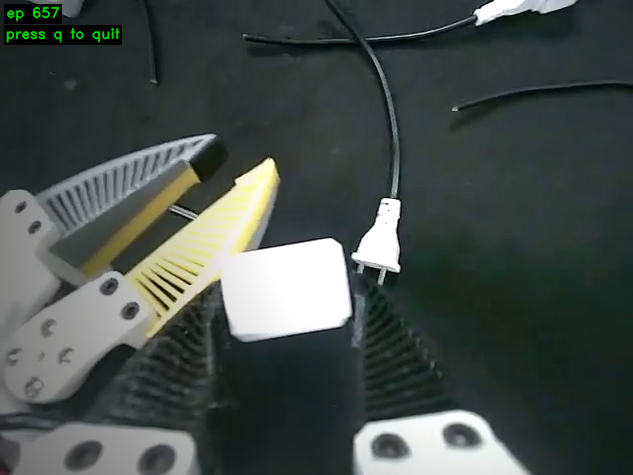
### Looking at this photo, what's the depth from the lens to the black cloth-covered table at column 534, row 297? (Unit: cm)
24.6

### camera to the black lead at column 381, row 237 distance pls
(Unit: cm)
23.9

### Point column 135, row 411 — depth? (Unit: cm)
8.3

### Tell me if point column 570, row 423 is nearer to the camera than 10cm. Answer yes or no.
No

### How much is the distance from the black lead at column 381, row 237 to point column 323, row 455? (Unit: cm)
12.2

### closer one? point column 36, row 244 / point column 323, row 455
point column 36, row 244

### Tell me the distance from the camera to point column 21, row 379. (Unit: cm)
12.3

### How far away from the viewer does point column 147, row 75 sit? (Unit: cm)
26.8

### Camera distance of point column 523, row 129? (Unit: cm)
25.4

